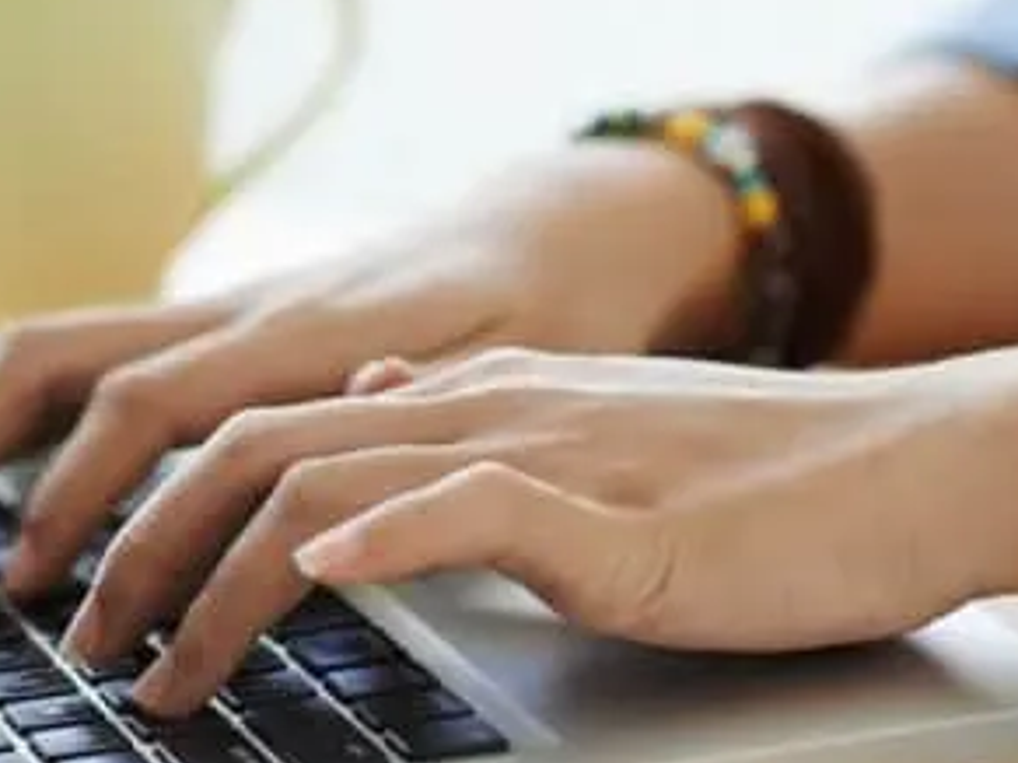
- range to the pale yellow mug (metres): 1.34
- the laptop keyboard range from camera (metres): 1.06
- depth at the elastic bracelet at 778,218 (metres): 1.29
